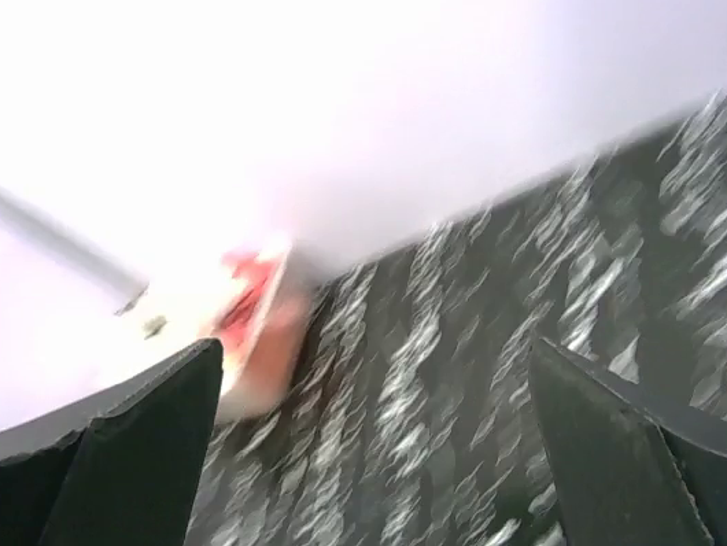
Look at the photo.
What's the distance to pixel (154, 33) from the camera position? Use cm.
I'd estimate 59.5 centimeters.

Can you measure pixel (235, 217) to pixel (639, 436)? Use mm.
approx 796 millimeters

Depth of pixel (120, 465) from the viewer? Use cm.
About 9.2 centimeters from the camera.

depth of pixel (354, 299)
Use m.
Somewhere near 0.771 meters.

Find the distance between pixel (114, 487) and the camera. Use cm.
9.0 centimeters from the camera.

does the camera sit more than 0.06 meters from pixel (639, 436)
yes

